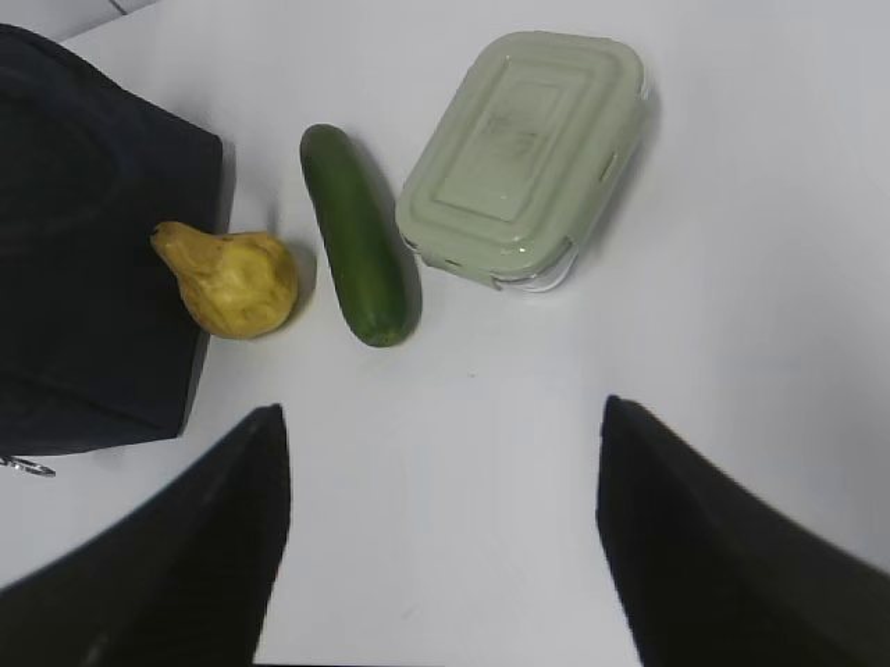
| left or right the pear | left |
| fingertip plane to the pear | 0.27 meters |
